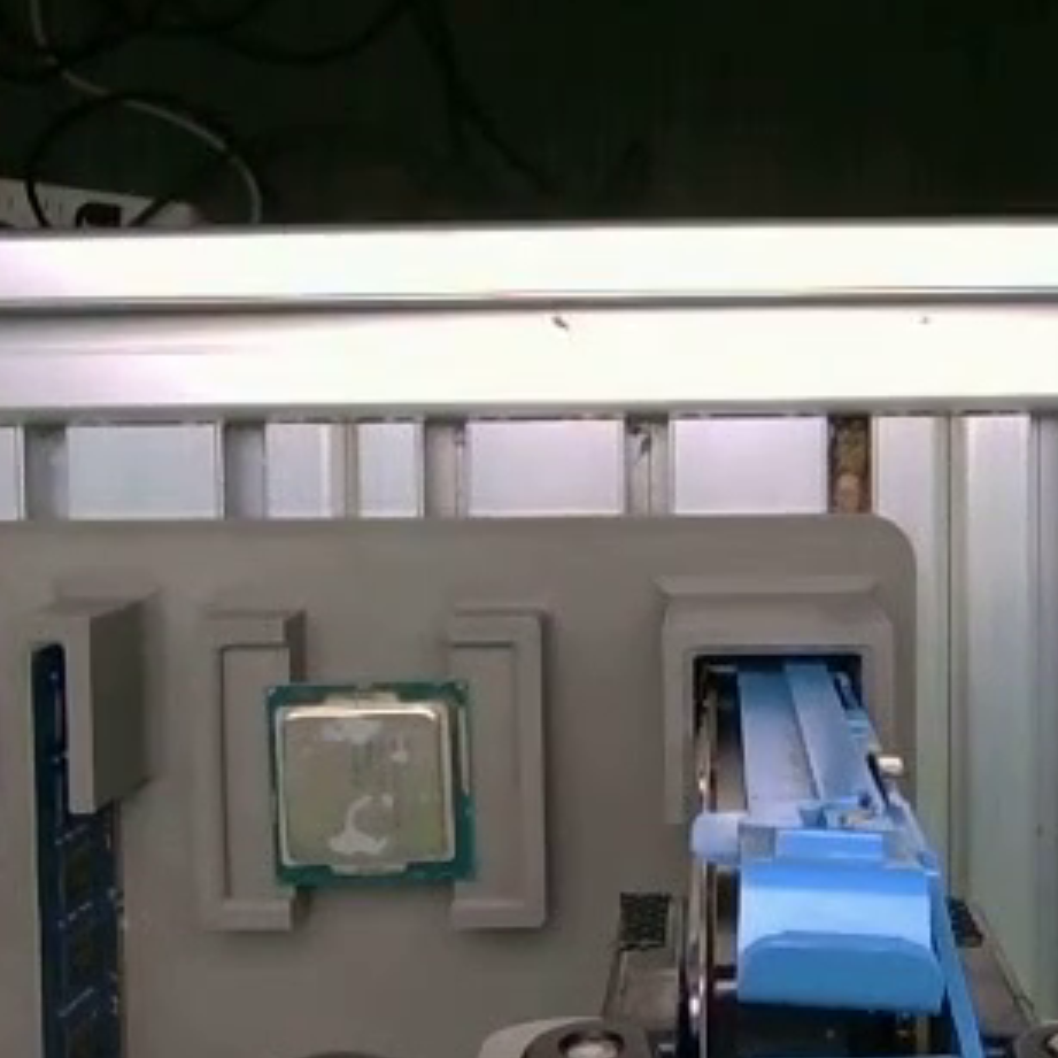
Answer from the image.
The processor chip measures four centimetres across.
The processor chip appears at a camera distance of twenty-five centimetres.
